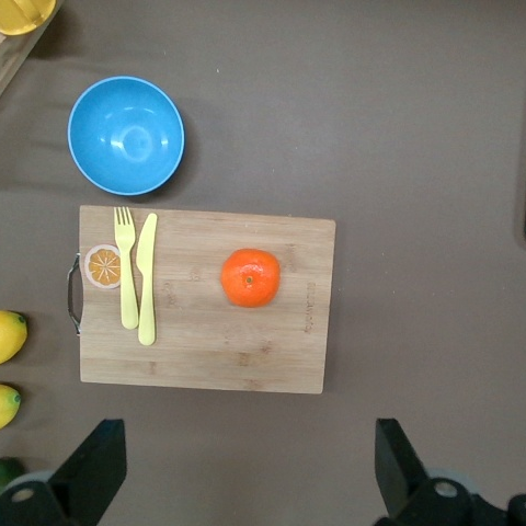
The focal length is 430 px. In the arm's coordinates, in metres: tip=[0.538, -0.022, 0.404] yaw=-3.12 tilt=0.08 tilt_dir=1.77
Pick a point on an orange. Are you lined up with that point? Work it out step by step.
Orange: pixel (251, 269)
Spot straight below the gripper: (266, 271)
Error right in the picture ≈ -0.017 m
Error up in the picture ≈ 0.003 m
Picture right, in the arm's axes = (cos(yaw), sin(yaw)) = (cos(-3.12), sin(-3.12)) = (-1.000, -0.022)
Picture up, in the arm's axes = (-sin(yaw), cos(yaw)) = (0.022, -1.000)
Move = error right × picture right + error up × picture up = -0.017 × (-1.000, -0.022) + 0.003 × (0.022, -1.000) = (0.017, -0.003) m
Goal = tip + move = (0.538, -0.022) + (0.017, -0.003) = (0.555, -0.025) m
Distance to move = √(0.017² + (-0.003)²) = 0.017 m
Lined up (within 0.02 m)? 0.017 < 0.02, so yes
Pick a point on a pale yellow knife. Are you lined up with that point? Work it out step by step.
Pale yellow knife: pixel (147, 240)
Spot straight below the gripper: (266, 271)
Error right in the picture ≈ -0.152 m
Error up in the picture ≈ 0.035 m
Picture right, in the arm's axes = (cos(yaw), sin(yaw)) = (cos(-3.12), sin(-3.12)) = (-1.000, -0.022)
Picture up, in the arm's axes = (-sin(yaw), cos(yaw)) = (0.022, -1.000)
Move = error right × picture right + error up × picture up = -0.152 × (-1.000, -0.022) + 0.035 × (0.022, -1.000) = (0.153, -0.032) m
Goal = tip + move = (0.538, -0.022) + (0.153, -0.032) = (0.691, -0.054) m
Distance to move = √(0.153² + (-0.032)²) = 0.156 m
Lined up (within 0.02 m)? 0.156 ≥ 0.02, so no
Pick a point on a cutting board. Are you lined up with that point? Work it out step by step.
Cutting board: pixel (215, 344)
Spot straight below the gripper: (266, 271)
Error right in the picture ≈ -0.071 m
Error up in the picture ≈ -0.106 m
Picture right, in the arm's axes = (cos(yaw), sin(yaw)) = (cos(-3.12), sin(-3.12)) = (-1.000, -0.022)
Picture up, in the arm's axes = (-sin(yaw), cos(yaw)) = (0.022, -1.000)
Move = error right × picture right + error up × picture up = -0.071 × (-1.000, -0.022) + (-0.106) × (0.022, -1.000) = (0.069, 0.108) m
Goal = tip + move = (0.538, -0.022) + (0.069, 0.108) = (0.607, 0.086) m
Distance to move = √(0.069² + 0.108²) = 0.128 m
Lined up (within 0.02 m)? 0.128 ≥ 0.02, so no
